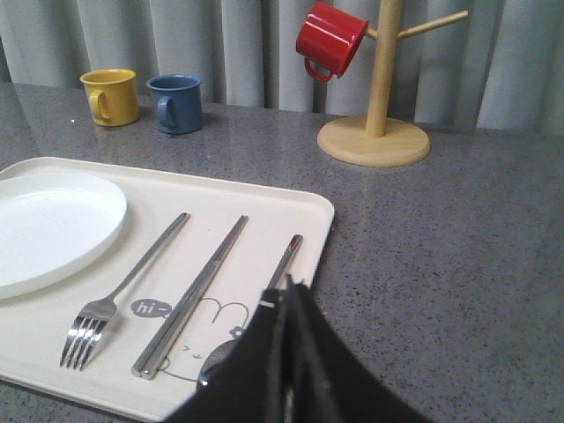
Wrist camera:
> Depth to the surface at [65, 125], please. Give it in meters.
It's 0.638 m away.
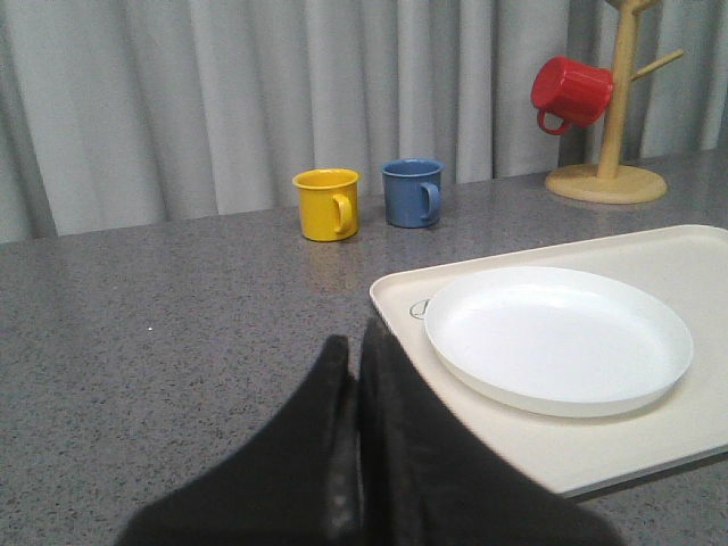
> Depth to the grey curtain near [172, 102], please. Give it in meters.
It's 0.701 m away.
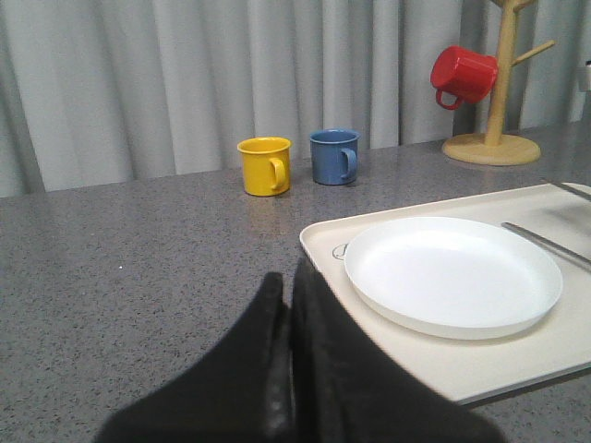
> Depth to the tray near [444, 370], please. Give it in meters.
It's 0.317 m away.
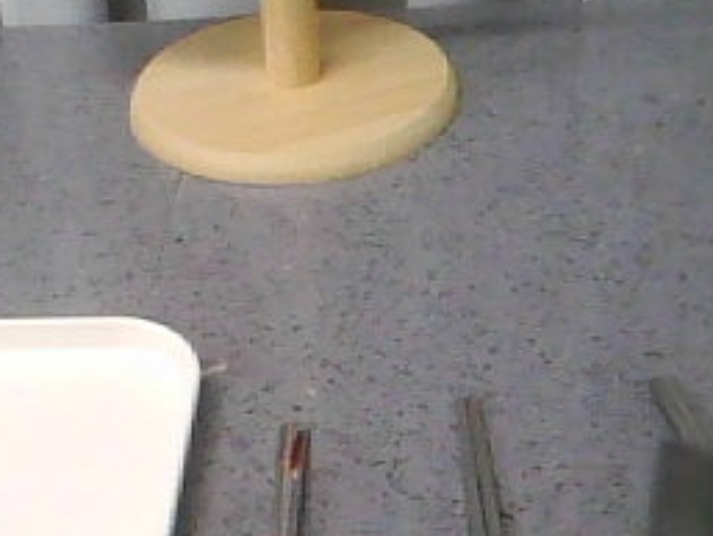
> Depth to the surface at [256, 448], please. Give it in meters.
It's 0.433 m away.
